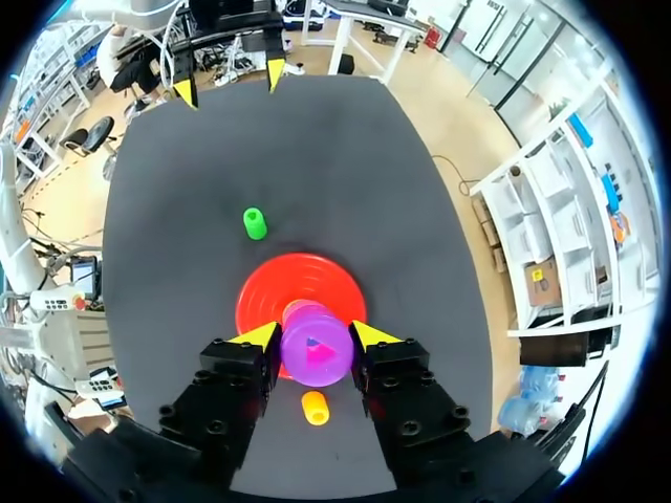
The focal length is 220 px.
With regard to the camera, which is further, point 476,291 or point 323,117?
point 323,117

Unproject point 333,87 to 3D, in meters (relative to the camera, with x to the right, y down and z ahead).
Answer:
(0.026, -0.379, 0.434)

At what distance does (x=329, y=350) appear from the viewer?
0.077 meters

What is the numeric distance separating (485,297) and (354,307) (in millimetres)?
1320

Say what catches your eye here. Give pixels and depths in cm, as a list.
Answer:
- purple cylinder [315,351]: 7.6 cm

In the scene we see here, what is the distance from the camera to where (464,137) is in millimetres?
1536

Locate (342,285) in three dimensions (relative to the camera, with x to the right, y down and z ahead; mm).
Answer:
(25, 53, 287)

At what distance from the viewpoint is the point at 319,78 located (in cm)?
44.1

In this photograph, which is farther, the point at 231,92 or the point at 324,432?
the point at 231,92

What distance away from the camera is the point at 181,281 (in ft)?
0.900

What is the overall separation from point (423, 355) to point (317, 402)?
0.224 meters

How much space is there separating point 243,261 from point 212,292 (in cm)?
6.5

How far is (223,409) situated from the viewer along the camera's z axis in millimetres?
50

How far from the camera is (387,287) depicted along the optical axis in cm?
31.7

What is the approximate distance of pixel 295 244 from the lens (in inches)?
12.42

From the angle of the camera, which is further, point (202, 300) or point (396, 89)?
point (396, 89)

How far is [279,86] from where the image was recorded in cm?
41.2

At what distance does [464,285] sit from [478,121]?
2.477 meters
